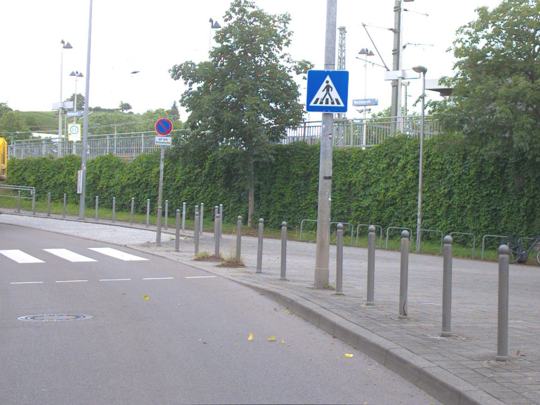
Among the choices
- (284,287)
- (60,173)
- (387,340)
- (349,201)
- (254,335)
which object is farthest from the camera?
(60,173)

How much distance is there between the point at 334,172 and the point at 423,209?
4269 mm

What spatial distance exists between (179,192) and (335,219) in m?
8.68

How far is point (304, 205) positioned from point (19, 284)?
92.3 ft

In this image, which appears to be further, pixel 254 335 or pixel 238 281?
pixel 238 281

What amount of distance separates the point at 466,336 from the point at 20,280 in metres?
9.64

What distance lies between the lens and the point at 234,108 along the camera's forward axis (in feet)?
146

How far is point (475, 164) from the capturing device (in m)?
40.4

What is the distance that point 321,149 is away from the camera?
45.2 metres

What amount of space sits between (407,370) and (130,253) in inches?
625

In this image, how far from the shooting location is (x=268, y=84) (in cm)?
4351

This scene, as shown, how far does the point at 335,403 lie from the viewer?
27.3 feet

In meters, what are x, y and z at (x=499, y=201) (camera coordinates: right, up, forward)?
(7.92, 0.02, 39.91)

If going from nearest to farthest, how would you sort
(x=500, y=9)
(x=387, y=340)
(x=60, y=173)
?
(x=387, y=340), (x=500, y=9), (x=60, y=173)

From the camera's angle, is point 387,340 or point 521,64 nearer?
point 387,340

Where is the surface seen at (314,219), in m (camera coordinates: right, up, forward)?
(1.72, -0.65, 45.22)

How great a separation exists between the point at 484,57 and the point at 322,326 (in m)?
24.8

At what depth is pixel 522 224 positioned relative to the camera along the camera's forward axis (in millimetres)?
39244

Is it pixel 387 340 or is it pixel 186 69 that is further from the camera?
pixel 186 69

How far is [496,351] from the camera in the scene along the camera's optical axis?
988 cm

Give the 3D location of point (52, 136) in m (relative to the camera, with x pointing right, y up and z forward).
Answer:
(-10.49, 3.14, 55.70)

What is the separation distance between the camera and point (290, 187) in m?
45.9

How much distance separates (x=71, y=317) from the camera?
13510 mm
